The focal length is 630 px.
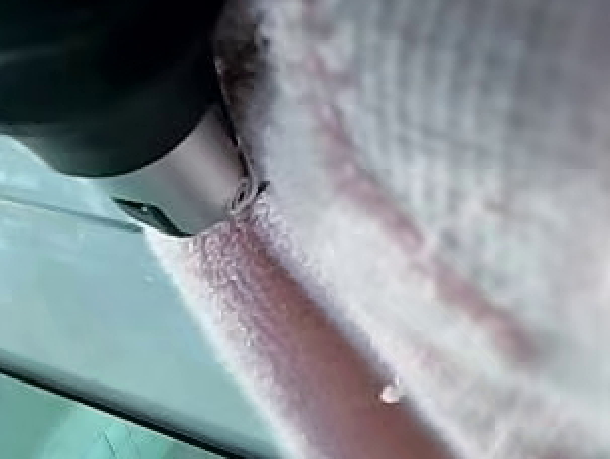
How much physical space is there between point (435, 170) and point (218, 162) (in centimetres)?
3.2

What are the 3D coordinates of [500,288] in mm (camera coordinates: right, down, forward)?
(31, 9, 100)

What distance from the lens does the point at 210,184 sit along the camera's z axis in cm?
9.4

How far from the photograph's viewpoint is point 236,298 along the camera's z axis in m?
0.10

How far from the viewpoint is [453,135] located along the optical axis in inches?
3.52

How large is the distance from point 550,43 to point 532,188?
0.02 meters

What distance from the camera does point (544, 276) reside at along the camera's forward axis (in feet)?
0.32

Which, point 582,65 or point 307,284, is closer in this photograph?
point 582,65

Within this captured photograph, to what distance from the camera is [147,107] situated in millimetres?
86

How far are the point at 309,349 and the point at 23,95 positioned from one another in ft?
0.19

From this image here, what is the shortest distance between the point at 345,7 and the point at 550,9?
27 millimetres

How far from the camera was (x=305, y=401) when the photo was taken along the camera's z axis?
11.3cm

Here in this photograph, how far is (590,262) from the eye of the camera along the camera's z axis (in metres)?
0.09

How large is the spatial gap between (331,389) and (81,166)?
0.06m

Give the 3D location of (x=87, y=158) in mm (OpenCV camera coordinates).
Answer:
(-30, -10, 89)

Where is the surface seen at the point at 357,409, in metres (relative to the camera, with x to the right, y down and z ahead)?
(0.009, 0.031, 0.114)

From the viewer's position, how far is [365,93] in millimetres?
90

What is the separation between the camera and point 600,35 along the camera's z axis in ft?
0.26
